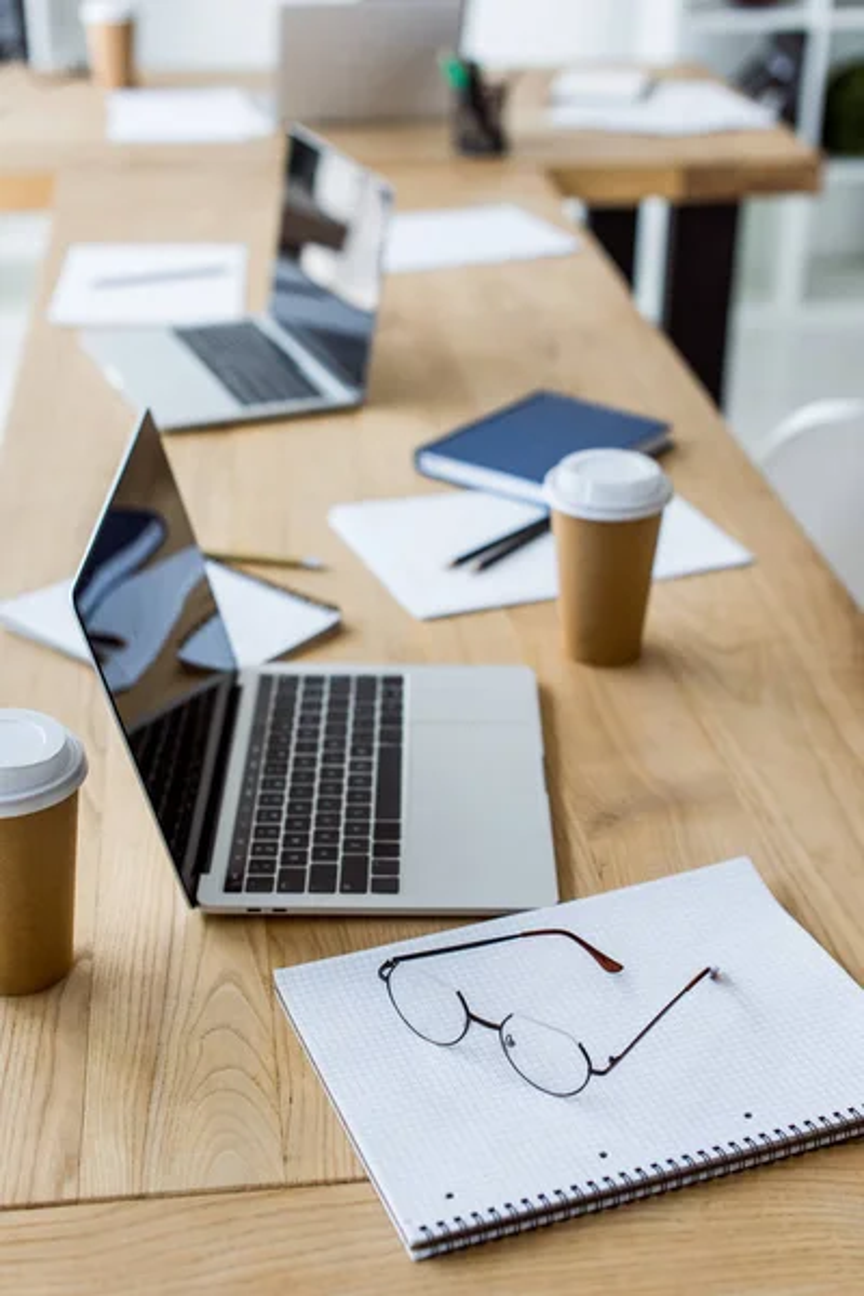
### Which is nearest the camera out of the disposable coffee cup seen at (605,549) and the document on table seen at (478,521)?
A: the disposable coffee cup
B: the document on table
A

### Need the document on table seen at (478,521)'s length.
A: 3.5 ft
B: 1.9 ft
C: 1.0 ft
C

### How long does the eyeglasses measure from end to end?
0.5 ft

### Could you tell me how long the blue notebook seen at (534,443) is in the real world?
A: 1.3 ft
B: 0.3 ft
C: 0.7 ft
C

### Which object, the laptop seen at (307,744) or the disposable coffee cup seen at (605,549), has the longer longest side?
A: the disposable coffee cup
B: the laptop
B

### Which is at a greater distance from the camera, the laptop seen at (307,744) or the eyeglasses?
A: the laptop
B: the eyeglasses
A

### Does the laptop keyboard seen at (322,789) or the blue notebook seen at (534,443) sit farther from the camera?
A: the laptop keyboard
B: the blue notebook
B

